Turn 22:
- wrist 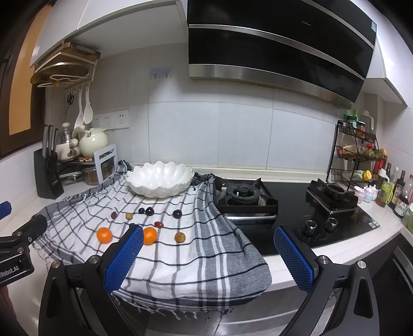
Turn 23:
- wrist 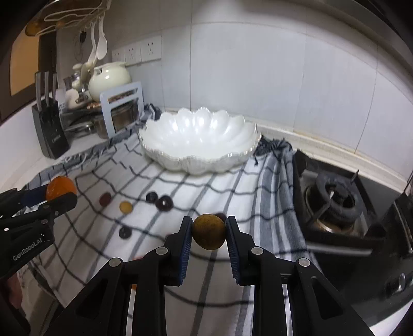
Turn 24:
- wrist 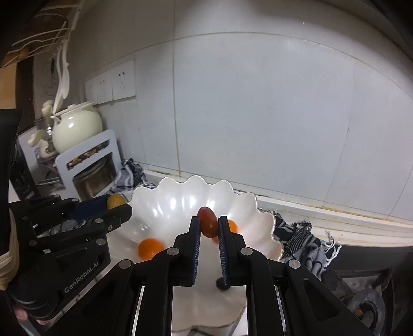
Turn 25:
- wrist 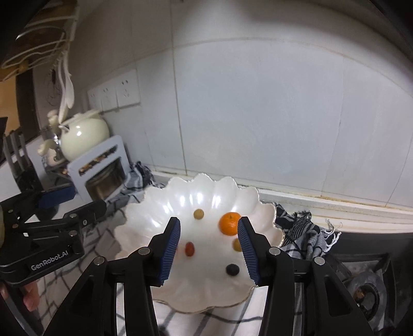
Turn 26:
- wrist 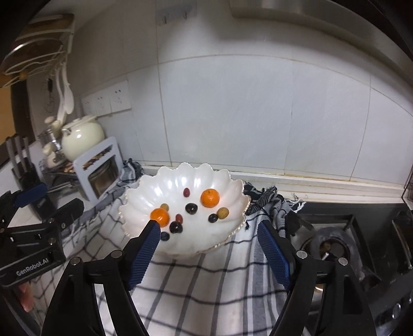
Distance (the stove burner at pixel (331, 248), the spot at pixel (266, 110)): 0.333 m
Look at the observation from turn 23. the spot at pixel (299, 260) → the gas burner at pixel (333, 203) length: 0.211 m
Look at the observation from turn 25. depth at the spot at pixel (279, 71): 0.210 m
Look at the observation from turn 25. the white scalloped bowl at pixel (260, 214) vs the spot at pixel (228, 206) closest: the white scalloped bowl at pixel (260, 214)
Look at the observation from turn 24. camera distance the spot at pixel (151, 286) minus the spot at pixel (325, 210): -0.226 m
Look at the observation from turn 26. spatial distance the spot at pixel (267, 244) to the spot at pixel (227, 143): 0.347 m
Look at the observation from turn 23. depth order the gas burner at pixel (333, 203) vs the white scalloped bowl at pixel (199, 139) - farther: the white scalloped bowl
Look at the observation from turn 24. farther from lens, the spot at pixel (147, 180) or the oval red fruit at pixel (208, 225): the spot at pixel (147, 180)
